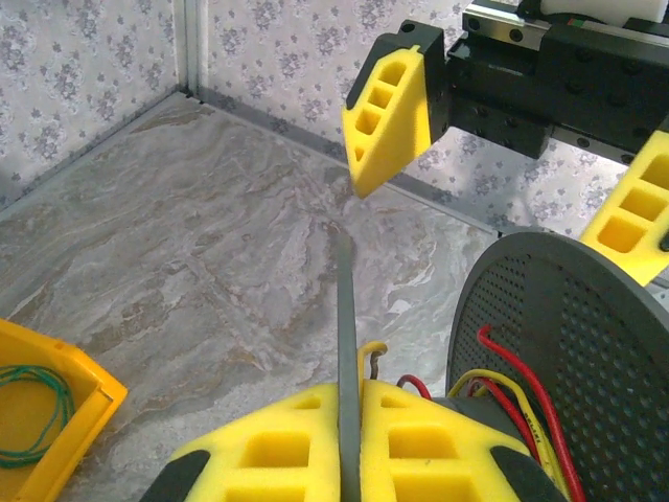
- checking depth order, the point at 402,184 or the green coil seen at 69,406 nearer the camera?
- The green coil seen at 69,406 is nearer.
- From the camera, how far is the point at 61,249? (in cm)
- 49.8 centimetres from the camera.
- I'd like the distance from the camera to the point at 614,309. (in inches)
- 3.8 inches.
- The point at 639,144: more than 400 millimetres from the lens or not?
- nope
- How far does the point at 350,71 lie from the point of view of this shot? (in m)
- Looks like 0.690 metres.
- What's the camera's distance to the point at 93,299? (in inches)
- Roughly 18.4 inches.
